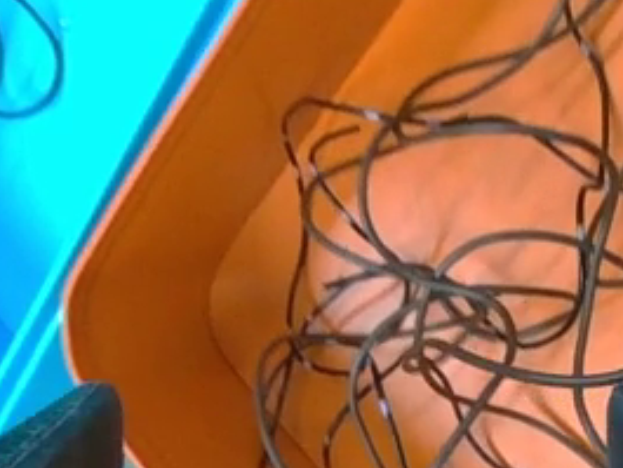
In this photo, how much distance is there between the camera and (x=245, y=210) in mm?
277

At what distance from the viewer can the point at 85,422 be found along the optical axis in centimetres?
13.1

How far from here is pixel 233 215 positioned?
0.273 meters

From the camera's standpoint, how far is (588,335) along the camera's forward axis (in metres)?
0.230

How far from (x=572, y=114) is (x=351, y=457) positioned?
0.346 ft

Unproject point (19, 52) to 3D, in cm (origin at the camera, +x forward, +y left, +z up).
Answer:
(33.2, 9.1, 5.7)

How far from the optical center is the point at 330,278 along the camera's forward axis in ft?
0.884

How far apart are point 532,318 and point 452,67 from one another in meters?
0.063

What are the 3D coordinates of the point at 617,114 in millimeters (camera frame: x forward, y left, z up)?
(225, -68, 26)

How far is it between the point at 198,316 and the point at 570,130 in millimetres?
115

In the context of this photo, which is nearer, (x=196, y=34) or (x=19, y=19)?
(x=196, y=34)

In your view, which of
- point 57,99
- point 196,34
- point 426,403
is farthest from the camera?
point 57,99

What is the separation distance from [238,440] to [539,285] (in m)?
0.088

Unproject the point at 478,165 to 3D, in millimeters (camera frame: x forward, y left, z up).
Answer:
(245, -40, 16)

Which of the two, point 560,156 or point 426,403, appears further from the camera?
point 426,403

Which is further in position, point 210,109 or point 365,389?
point 365,389

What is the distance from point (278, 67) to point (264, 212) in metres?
0.054

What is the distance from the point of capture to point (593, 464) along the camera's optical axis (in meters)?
0.231

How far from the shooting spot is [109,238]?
238 mm

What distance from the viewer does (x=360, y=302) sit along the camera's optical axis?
265 mm

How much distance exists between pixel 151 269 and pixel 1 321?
10.0 centimetres

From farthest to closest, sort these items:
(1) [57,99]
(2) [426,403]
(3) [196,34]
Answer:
(1) [57,99] → (2) [426,403] → (3) [196,34]

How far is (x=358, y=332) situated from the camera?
0.872 ft
